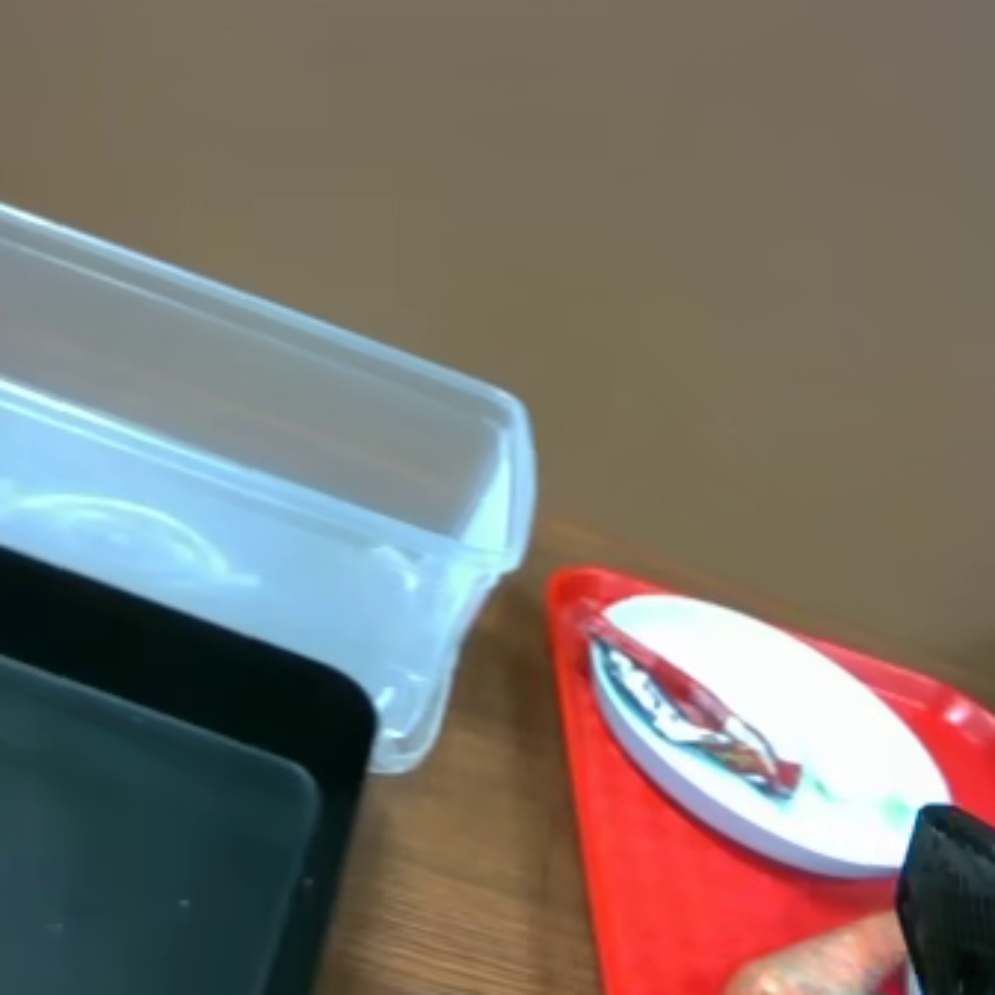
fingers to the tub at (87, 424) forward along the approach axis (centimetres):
22
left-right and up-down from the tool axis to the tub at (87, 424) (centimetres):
left 12, down 4
